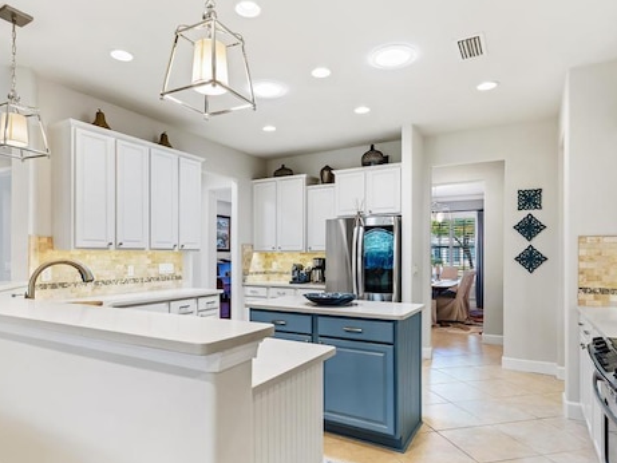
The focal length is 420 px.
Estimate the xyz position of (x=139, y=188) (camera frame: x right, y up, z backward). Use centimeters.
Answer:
(-167, 43, -408)

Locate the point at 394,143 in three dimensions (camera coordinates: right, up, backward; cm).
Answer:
(113, 116, -558)

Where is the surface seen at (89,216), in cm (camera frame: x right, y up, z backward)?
(-190, 13, -354)

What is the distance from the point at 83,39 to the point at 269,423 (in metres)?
2.89

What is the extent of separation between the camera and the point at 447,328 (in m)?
7.48

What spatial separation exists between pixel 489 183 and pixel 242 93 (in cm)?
422

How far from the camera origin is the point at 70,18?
8.56 feet

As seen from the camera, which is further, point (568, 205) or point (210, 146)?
point (210, 146)

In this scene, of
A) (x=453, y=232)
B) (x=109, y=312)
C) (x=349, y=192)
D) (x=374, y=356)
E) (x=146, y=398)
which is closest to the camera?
(x=146, y=398)

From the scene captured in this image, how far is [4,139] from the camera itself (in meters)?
2.42

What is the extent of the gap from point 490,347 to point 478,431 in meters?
3.24

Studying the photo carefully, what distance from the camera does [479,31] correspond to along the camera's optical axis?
2.85 m

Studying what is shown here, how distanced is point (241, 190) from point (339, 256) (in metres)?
1.81

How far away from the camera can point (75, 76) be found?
346 centimetres

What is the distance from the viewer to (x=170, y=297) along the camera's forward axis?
13.6 ft

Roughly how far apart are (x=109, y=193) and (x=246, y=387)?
3253 millimetres

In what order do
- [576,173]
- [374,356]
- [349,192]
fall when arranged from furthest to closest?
[349,192]
[576,173]
[374,356]

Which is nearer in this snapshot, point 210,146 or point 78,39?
point 78,39

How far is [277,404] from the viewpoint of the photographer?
1261 mm

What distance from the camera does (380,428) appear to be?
2.73 m

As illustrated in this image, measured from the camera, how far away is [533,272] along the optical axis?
4782 mm

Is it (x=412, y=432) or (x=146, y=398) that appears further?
(x=412, y=432)

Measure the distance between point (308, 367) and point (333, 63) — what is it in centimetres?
261
